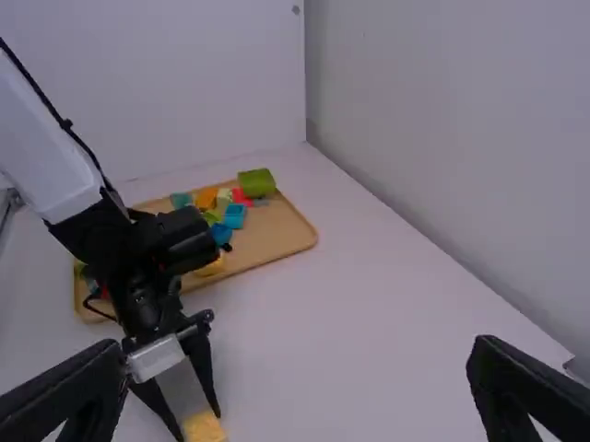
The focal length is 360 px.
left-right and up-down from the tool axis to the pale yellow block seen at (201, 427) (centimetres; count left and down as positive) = [9.7, 26.8]
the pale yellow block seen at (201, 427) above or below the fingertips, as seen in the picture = below
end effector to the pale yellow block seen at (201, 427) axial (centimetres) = 16.5
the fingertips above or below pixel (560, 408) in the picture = above
